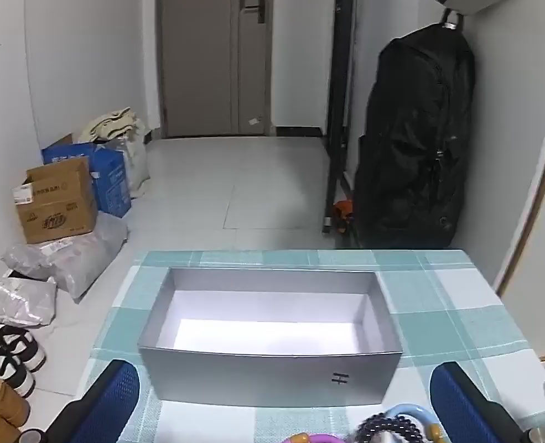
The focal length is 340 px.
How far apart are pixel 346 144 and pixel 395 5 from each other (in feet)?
2.561

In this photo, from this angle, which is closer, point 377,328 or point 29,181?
point 377,328

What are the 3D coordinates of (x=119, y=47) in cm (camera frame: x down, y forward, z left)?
(-110.6, 175.9, 93.1)

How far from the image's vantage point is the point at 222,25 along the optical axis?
7.047 ft

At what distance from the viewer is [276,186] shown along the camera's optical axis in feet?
5.581

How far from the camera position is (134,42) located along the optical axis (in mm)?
1987

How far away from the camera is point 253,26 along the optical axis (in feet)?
7.082

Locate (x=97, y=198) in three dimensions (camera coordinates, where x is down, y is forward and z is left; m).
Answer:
(-0.106, 1.199, 0.677)

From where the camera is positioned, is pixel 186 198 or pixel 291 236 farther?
pixel 186 198

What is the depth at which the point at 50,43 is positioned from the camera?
106.5cm

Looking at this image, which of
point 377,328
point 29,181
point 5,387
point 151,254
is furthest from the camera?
point 29,181

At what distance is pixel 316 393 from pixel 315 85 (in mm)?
2454

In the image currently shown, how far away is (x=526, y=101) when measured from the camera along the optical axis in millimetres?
365

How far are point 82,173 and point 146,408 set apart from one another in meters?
1.004

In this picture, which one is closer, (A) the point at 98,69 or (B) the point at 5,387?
(B) the point at 5,387

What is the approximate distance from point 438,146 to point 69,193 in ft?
3.395

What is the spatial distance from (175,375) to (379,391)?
0.497 feet

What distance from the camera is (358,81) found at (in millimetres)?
1288

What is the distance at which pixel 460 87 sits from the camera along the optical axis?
0.459 m

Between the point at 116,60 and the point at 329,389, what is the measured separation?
6.996 ft

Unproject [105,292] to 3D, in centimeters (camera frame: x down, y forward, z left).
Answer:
(21.1, 97.1, 53.2)

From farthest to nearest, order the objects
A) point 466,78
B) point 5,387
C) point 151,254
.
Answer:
point 5,387
point 466,78
point 151,254

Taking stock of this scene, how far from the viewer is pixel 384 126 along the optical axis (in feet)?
1.848
